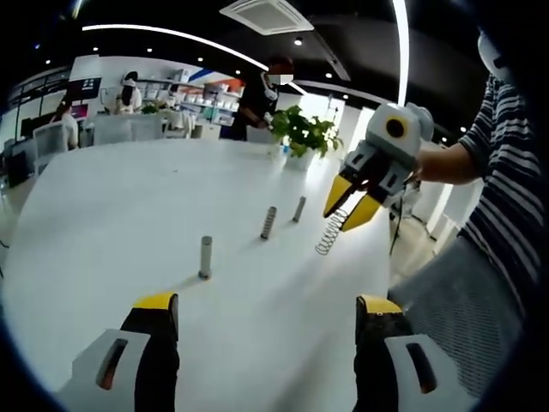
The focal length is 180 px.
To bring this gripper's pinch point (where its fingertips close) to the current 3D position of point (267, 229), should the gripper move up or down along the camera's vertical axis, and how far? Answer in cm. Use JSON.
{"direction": "up", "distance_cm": 3.2}

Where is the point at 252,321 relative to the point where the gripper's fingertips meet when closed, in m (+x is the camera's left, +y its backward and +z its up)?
(0.023, -0.051, -0.055)

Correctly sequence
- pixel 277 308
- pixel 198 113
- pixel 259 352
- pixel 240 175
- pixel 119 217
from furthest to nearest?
pixel 198 113 → pixel 240 175 → pixel 119 217 → pixel 277 308 → pixel 259 352

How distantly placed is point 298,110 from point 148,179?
806mm

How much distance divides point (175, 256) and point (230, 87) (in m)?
5.816

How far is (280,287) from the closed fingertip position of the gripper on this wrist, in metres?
0.111

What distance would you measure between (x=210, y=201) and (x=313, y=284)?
0.869ft

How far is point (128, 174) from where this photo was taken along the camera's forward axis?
1.243 ft

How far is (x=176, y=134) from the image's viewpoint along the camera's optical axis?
2287mm

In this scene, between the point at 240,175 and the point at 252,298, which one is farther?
the point at 240,175

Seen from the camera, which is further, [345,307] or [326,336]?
[345,307]

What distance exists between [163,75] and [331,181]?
207.12 inches

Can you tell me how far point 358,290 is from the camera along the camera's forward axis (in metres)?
0.242

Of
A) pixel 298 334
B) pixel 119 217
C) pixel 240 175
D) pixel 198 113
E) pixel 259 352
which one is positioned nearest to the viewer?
pixel 259 352

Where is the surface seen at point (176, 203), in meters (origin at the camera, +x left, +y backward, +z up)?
(0.188, -0.325, 0.019)

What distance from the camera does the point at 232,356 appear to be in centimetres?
12.5

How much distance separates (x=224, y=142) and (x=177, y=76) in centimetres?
457.0

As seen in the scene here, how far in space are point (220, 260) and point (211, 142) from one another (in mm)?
1057

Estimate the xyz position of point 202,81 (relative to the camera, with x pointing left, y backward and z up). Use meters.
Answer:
(1.974, -3.952, 3.780)

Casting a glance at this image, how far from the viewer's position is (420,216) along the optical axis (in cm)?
383.1

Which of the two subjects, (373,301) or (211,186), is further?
(211,186)

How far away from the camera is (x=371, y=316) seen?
74 millimetres

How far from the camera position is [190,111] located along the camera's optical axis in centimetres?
388.2

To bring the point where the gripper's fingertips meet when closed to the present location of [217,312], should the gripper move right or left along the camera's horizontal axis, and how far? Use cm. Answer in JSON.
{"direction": "left", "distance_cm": 6.0}

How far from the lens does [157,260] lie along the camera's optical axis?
195 mm

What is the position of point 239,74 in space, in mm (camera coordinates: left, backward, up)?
(968, -4294, 4239)

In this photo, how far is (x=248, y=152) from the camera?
1.012 metres
